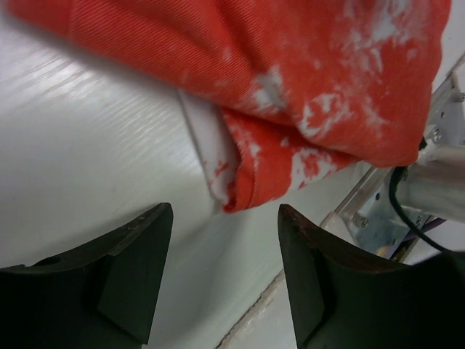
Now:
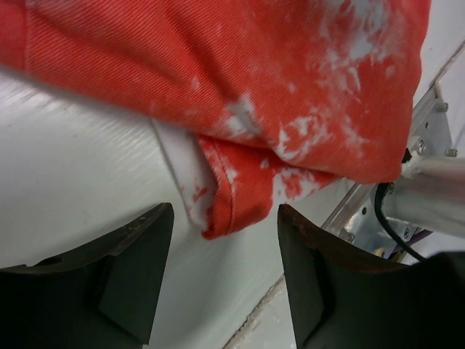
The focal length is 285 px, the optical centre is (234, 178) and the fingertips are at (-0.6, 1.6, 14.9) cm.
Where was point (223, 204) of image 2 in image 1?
[246, 177]
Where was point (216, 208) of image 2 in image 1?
[238, 181]
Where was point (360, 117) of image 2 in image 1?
[380, 98]
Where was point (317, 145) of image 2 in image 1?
[338, 123]
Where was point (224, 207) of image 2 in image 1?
[246, 181]
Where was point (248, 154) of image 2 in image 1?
[269, 132]
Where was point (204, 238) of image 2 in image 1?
[225, 212]
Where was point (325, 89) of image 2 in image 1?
[348, 68]
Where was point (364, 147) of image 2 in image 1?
[383, 128]
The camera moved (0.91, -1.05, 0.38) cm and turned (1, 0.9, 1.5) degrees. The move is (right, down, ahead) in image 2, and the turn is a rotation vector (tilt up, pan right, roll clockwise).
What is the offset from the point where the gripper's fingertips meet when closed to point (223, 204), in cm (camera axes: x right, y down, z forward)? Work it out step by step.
Same point in image 1: (246, 177)
Lens distortion: small
With the camera's turn undone = (246, 177) rotated by (-1, -0.9, -1.5) degrees = (242, 182)
Disparity in y = 182 - 204 = -22 px
Pixels from centre = 182 - 178 = 4 px
Depth = (focal length * move down - pixels from centre * move ahead) / disparity = (285 * (-1.05) - 4 * 0.38) / (-22) = (-299.25 - 1.52) / (-22) = -300.77 / (-22) = 13.7 cm
Right of the camera = (x - centre x) * depth / focal length = (223 - 234) * 13.7 / 285 = -0.5 cm
Down from the camera = (y - centre y) * depth / focal length = (204 - 178) * 13.7 / 285 = 1.2 cm
Offset = (right, down, depth) - fingertips = (-0.5, 1.2, 13.7) - (-0.6, 1.6, 14.9) = (0.1, -0.4, -1.2) cm
Between the fingers? maybe
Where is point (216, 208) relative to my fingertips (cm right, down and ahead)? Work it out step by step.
Same point in image 1: (238, 181)
Lens distortion: small
With the camera's turn undone = (238, 181) rotated by (-1, -0.9, -1.5) degrees = (234, 186)
Disparity in y = 186 - 208 = -22 px
Pixels from centre = 186 - 178 = 8 px
Depth = (focal length * move down - pixels from centre * move ahead) / disparity = (285 * (-1.05) - 8 * 0.38) / (-22) = (-299.25 - 3.04) / (-22) = -302.29 / (-22) = 13.7 cm
Right of the camera = (x - centre x) * depth / focal length = (216 - 234) * 13.7 / 285 = -0.9 cm
Down from the camera = (y - centre y) * depth / focal length = (208 - 178) * 13.7 / 285 = 1.4 cm
Offset = (right, down, depth) - fingertips = (-0.9, 1.4, 13.7) - (-0.6, 1.6, 14.9) = (-0.3, -0.2, -1.2) cm
Between the fingers? maybe
